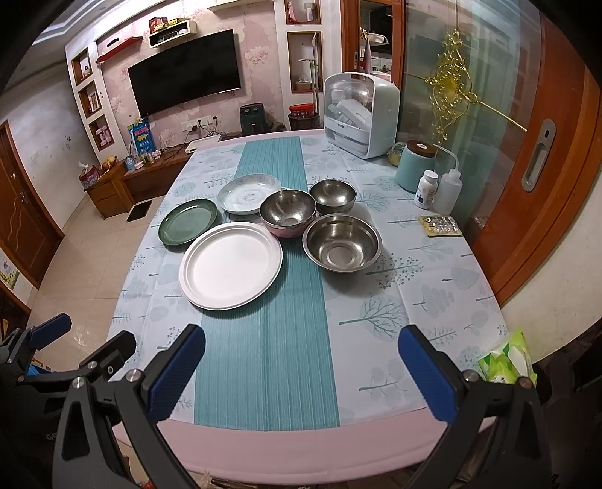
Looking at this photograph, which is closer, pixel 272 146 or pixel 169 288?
pixel 169 288

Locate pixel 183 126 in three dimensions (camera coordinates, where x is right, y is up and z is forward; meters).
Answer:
(-1.184, 1.322, 1.779)

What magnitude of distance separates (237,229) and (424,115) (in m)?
0.728

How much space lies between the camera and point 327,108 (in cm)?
69.6

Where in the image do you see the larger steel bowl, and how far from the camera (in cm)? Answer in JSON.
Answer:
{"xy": [341, 242], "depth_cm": 47.2}

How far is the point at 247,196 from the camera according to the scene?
593 mm

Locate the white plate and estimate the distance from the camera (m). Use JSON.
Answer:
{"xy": [230, 264], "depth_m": 0.447}

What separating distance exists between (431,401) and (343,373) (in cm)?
27.5

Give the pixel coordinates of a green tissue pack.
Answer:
(507, 361)

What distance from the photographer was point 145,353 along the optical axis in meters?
0.338

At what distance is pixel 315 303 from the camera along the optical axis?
400mm

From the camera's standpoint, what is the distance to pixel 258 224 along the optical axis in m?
0.530

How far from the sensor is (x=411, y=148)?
520mm

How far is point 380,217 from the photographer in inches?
20.82

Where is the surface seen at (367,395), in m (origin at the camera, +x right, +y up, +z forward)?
(0.097, -0.204, 0.294)

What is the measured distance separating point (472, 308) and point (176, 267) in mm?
637

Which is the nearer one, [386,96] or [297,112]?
[386,96]

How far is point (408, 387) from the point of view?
293mm

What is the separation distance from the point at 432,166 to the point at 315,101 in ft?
5.253
